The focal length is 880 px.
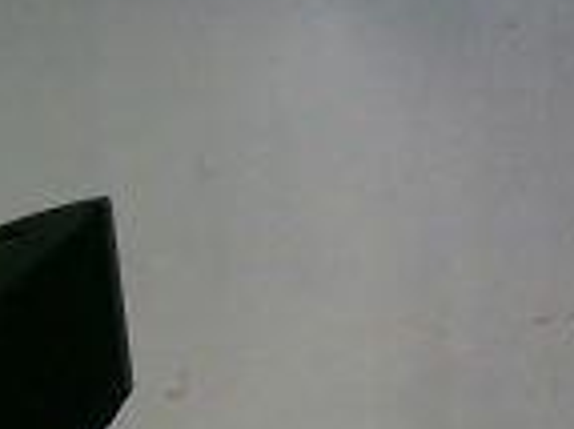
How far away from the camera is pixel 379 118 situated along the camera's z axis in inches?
9.50

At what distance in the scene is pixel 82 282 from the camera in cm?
9.3

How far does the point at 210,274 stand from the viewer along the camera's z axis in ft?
0.837

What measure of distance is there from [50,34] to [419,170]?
0.349 ft

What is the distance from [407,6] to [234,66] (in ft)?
0.164

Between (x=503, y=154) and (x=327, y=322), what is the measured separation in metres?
0.070

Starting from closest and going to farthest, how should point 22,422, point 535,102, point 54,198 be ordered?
point 22,422, point 535,102, point 54,198

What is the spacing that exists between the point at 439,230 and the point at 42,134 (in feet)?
0.369

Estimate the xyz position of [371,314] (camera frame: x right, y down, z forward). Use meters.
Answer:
(0.025, 0.029, 0.252)

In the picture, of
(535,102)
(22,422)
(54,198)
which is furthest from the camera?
(54,198)

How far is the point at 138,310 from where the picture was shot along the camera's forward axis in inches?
10.22

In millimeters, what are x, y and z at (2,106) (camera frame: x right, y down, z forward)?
(-76, -30, 253)

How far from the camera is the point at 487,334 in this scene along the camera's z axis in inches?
9.80

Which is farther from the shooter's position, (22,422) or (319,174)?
(319,174)

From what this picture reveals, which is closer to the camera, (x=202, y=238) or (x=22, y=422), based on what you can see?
(x=22, y=422)

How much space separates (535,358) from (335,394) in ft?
0.195

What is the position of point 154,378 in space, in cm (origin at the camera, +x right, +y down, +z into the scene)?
(-3.6, 4.7, 26.3)

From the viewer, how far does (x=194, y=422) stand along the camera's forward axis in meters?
0.264

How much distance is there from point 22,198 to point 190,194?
46 millimetres

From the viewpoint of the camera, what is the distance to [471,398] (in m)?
0.253

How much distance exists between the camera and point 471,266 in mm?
246

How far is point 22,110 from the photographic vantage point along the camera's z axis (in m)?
0.253
